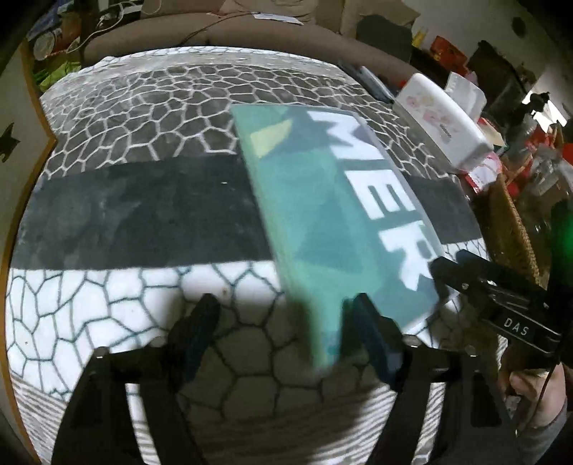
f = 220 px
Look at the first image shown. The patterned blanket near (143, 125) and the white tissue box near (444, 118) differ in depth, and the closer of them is the patterned blanket.
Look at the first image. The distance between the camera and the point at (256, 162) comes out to 16.7 cm.
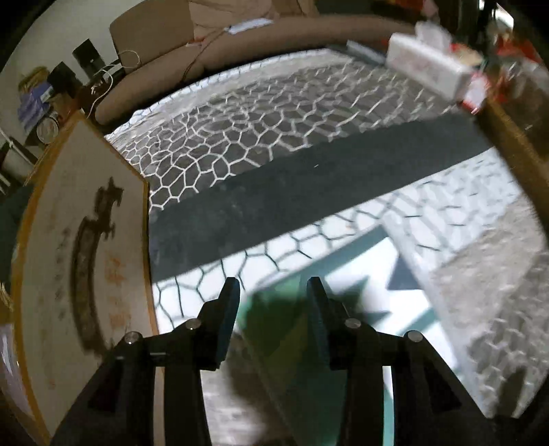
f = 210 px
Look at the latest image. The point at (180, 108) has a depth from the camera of 35.7 cm.
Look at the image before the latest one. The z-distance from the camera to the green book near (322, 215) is 15.7 cm.
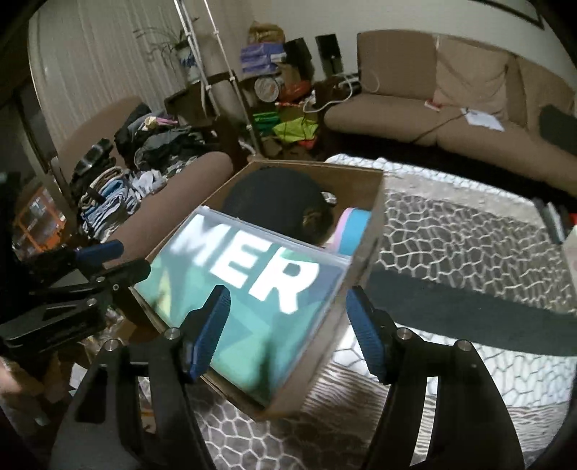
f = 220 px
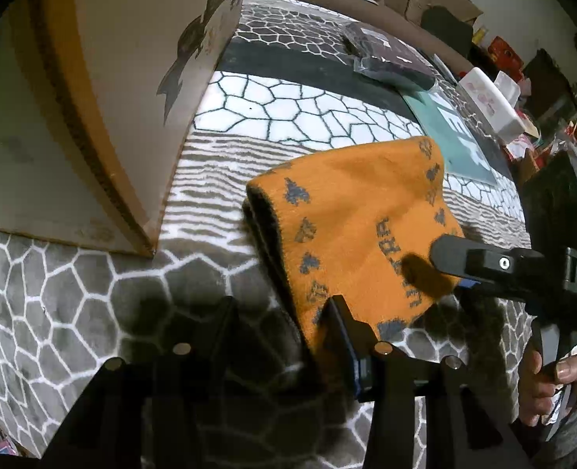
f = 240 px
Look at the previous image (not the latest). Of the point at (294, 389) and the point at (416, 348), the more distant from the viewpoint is the point at (294, 389).
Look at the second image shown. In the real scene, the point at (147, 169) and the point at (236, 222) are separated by 20.3 cm, point to point.
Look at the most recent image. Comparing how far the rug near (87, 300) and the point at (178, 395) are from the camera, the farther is the rug near (87, 300).
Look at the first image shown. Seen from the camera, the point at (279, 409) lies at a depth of 9.7 cm.
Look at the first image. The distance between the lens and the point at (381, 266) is 14.9 cm.
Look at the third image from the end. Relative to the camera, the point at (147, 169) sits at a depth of 28.8 cm.
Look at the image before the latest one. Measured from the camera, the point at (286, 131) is 136.8 cm away.
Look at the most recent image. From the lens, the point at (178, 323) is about 10.9 cm away.
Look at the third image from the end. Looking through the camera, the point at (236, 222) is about 21.3 cm away.
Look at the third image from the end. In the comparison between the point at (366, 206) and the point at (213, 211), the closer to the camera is the point at (366, 206).
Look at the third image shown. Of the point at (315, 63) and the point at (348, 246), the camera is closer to the point at (348, 246).
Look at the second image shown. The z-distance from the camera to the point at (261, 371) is 14.8 cm.
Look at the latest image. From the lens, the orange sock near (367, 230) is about 12.5 cm away.
